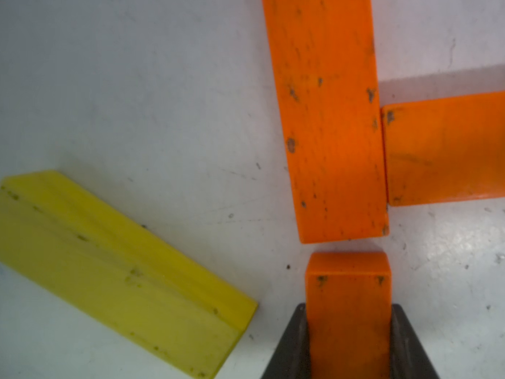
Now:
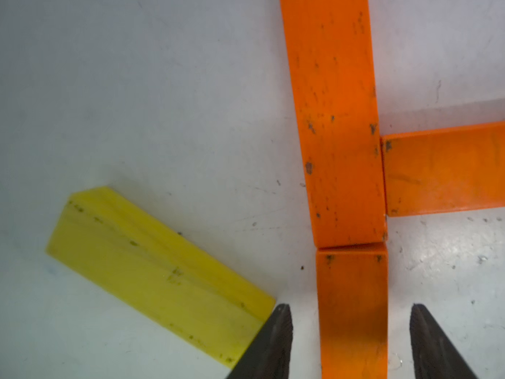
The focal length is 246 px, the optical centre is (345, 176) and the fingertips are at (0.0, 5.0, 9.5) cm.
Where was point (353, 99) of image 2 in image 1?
[346, 57]
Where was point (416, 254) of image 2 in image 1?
[422, 251]
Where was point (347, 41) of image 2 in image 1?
out of view
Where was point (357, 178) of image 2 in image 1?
[351, 158]
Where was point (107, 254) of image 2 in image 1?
[50, 250]
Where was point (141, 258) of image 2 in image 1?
[92, 256]
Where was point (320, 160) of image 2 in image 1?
[305, 135]
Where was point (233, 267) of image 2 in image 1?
[207, 266]
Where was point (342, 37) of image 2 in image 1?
out of view
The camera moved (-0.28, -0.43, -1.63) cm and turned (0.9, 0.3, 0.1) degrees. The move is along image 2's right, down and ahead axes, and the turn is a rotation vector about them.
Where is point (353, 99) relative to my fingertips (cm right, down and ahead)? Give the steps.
Match in image 1: (346, 57)
Lens distortion: small
Corrected for the turn = (346, 57) rotated by (-0.9, -0.3, -0.1) degrees = (345, 62)
Disparity in y = 62 − 99 = -37 px
Pixels from centre = 62 − 176 = -114 px
Depth = (focal length × move down − pixels from centre × move ahead) ÷ disparity = (246 × (-0.43) − (-114) × (-1.63)) ÷ (-37) = (-105.78 − 185.82) ÷ (-37) = -291.6 ÷ (-37) = 7.9 cm
Right of the camera ≈ 0.3 cm
Down from the camera ≈ -2.3 cm
Offset = (right, down, depth) − fingertips = (0.3, -2.3, 7.9) − (0.0, 5.0, 9.5) = (0.3, -7.3, -1.6) cm
Between the fingers? no
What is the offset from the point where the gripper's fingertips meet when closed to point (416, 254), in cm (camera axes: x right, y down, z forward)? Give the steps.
Match in image 1: (422, 251)
Lens distortion: small
Corrected for the turn = (422, 251) rotated by (-0.9, -0.3, -0.1) degrees = (421, 255)
Disparity in x = 421 − 416 = 5 px, too small to triangulate
Depth by eye ≈ 10.5 cm
Right of the camera ≈ 3.0 cm
Down from the camera ≈ 3.1 cm
Offset = (right, down, depth) − fingertips = (3.0, 3.1, 10.5) − (0.0, 5.0, 9.5) = (3.0, -1.9, 1.0) cm
Between the fingers? no
